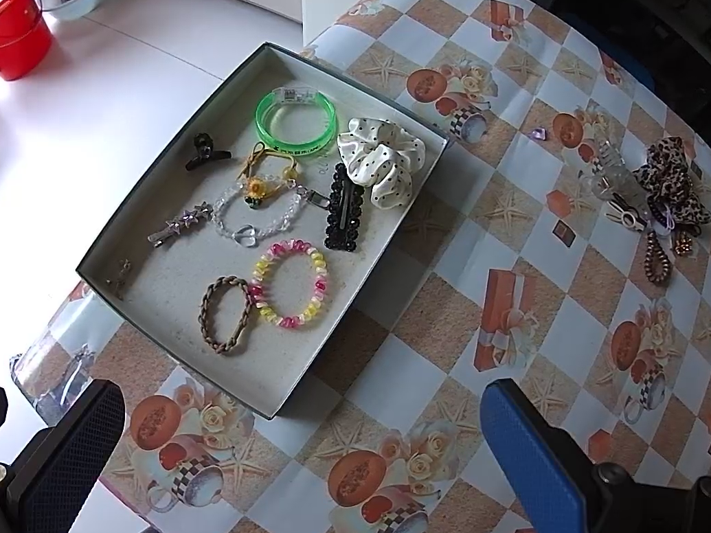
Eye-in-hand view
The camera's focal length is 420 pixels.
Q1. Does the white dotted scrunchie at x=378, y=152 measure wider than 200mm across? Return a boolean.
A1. false

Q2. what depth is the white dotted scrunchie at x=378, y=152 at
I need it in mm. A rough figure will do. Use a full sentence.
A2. The distance from the camera to the white dotted scrunchie at x=378, y=152 is 327mm.

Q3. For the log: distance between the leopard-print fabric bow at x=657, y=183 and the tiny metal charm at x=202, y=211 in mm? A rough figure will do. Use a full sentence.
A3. The tiny metal charm at x=202, y=211 lies at a distance from the leopard-print fabric bow at x=657, y=183 of about 494mm.

